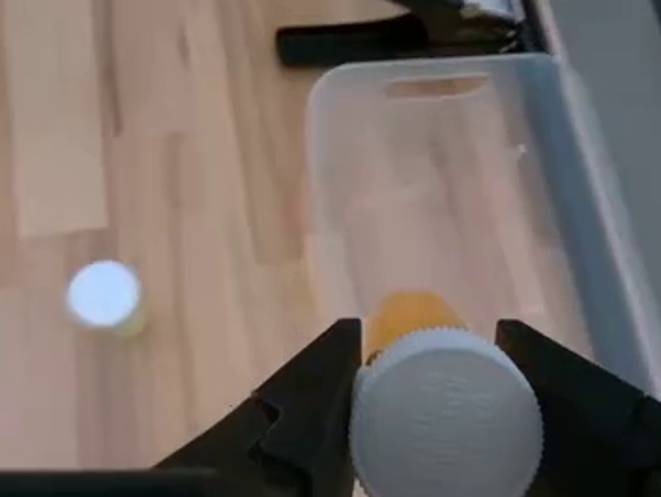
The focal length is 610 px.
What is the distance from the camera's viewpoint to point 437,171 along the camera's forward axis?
1.160 ft

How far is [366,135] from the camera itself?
0.354m

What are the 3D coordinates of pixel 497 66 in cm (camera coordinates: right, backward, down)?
(9.7, -34.6, -10.6)

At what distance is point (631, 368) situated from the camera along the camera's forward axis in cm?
31.7

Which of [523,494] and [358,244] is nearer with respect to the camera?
[523,494]

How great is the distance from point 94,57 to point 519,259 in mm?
264

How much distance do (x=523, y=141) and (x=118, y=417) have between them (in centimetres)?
27.1

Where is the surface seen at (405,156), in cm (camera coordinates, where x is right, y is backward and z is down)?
(4.4, -35.4, -5.4)

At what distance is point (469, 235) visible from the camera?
13.62 inches

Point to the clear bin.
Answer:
[480,179]

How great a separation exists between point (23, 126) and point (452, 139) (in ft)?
0.769

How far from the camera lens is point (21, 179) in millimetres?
319

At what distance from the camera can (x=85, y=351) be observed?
301 millimetres

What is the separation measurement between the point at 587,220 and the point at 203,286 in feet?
0.699

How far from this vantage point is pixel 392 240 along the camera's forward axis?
33.8cm

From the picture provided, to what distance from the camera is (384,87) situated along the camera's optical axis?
1.195 feet

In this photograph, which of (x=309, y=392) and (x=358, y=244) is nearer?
(x=309, y=392)
